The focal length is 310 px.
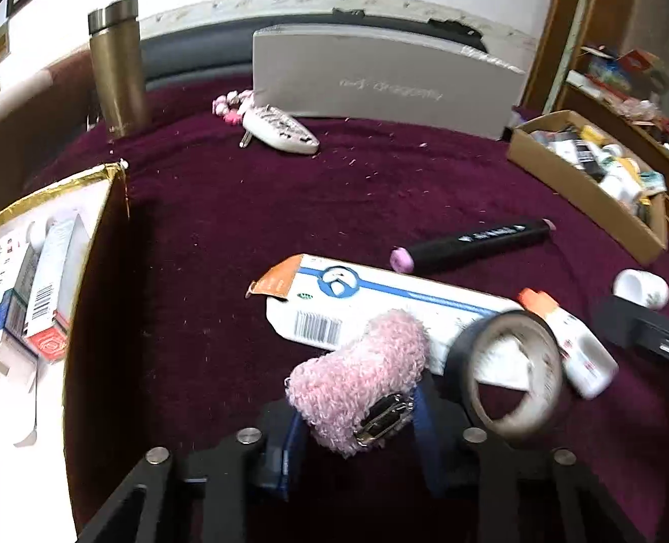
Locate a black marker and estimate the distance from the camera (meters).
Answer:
[474,244], 0.170 meters

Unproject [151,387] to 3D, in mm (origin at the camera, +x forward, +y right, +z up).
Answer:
(118, -85, -51)

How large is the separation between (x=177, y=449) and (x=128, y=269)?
0.378 ft

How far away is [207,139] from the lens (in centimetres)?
27.4

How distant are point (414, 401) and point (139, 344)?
0.431 feet

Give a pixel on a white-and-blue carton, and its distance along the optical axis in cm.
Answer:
[408, 300], 13.6 cm

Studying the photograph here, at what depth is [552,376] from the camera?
10.8 centimetres

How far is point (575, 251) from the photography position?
199 millimetres

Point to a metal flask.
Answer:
(119,68)

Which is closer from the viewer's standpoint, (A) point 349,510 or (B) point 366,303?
(A) point 349,510

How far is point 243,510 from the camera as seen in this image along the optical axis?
0.159ft

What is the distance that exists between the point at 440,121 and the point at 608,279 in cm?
23.8

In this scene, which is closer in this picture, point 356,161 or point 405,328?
point 405,328

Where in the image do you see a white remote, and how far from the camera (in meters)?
(281, 130), 0.240 meters

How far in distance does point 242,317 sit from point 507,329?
0.122m

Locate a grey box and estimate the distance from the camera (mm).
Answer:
(383,83), 272 mm

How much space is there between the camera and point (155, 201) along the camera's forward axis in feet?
0.682

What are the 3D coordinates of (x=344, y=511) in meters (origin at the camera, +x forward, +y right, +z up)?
(0.090, 0.002, -0.089)

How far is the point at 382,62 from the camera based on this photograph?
0.254 meters

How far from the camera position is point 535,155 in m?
0.255

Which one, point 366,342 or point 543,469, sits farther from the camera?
point 366,342

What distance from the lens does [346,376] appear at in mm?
90

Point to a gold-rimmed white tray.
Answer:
(53,193)
